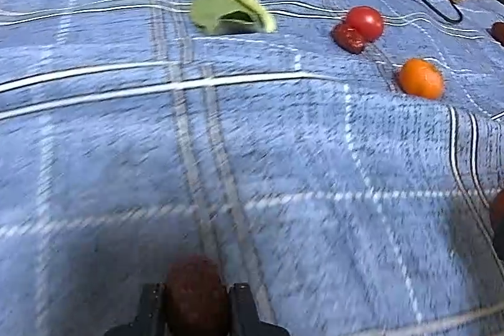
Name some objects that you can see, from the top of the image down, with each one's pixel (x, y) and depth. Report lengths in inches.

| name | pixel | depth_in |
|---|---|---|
| red cherry tomato | [367, 20] | 10.1 |
| orange fruit | [418, 77] | 8.5 |

